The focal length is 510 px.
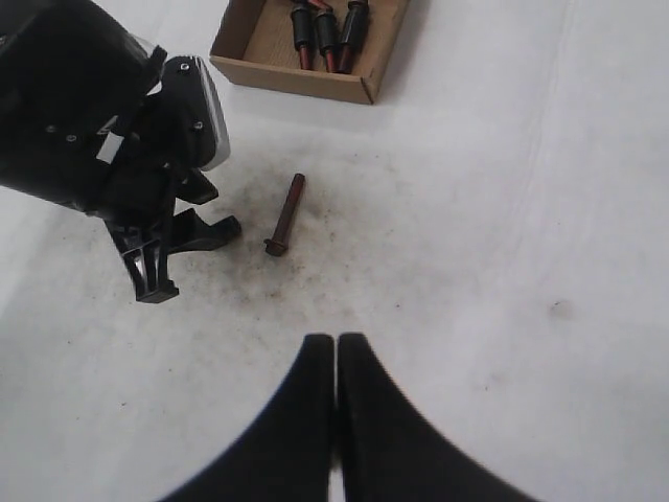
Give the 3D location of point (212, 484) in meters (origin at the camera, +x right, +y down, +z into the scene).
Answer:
(-0.015, 0.031, 0.063)

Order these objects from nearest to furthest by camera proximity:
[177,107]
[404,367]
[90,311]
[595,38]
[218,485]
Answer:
[218,485]
[177,107]
[404,367]
[595,38]
[90,311]

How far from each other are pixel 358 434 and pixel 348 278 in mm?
334

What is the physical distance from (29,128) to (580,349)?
35.3 cm

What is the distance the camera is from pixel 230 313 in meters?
0.43

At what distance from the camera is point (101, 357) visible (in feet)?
1.48

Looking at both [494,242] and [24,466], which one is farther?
[24,466]

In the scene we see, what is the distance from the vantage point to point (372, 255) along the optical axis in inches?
16.19

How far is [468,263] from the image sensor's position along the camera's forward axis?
388 mm

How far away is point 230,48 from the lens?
1.593ft

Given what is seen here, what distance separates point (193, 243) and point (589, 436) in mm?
302

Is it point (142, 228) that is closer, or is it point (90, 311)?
point (142, 228)

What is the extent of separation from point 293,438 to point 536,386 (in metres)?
0.32

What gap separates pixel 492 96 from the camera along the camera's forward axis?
42.5 centimetres

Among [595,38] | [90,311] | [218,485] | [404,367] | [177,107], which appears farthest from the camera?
[90,311]

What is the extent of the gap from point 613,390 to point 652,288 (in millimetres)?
74

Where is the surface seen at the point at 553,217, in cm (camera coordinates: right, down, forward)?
(16.1, -0.8, 38.1)

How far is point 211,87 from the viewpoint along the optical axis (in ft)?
1.07

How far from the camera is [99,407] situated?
436mm

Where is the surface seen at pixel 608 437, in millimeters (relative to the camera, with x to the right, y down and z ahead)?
(173, 133, 327)

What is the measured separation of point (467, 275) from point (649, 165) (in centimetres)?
15.1

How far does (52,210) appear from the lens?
0.52 meters

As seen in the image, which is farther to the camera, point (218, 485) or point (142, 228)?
point (142, 228)
